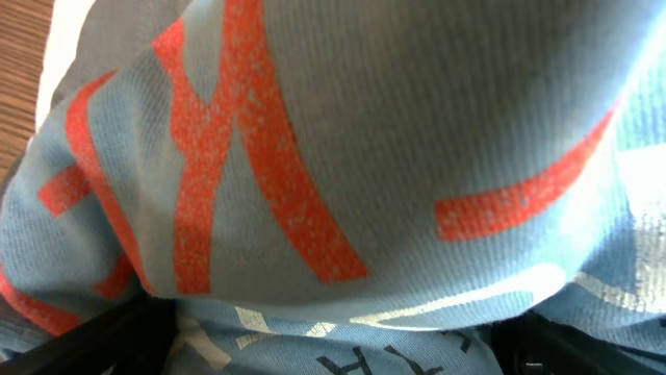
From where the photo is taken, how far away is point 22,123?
15.3 centimetres

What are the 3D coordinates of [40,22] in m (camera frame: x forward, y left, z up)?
(0.156, 0.137, 0.077)

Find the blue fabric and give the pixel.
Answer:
(333, 156)

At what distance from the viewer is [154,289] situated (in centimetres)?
7.3

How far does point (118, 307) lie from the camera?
8.1cm

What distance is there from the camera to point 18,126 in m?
0.152

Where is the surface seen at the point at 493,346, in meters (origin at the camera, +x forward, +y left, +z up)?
(0.087, -0.042, -0.041)

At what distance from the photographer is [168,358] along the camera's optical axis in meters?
0.089

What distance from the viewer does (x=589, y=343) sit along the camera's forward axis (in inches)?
2.59

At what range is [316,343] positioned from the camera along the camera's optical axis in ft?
0.263

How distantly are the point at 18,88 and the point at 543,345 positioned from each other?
8.76 inches

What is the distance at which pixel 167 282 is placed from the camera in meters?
0.071
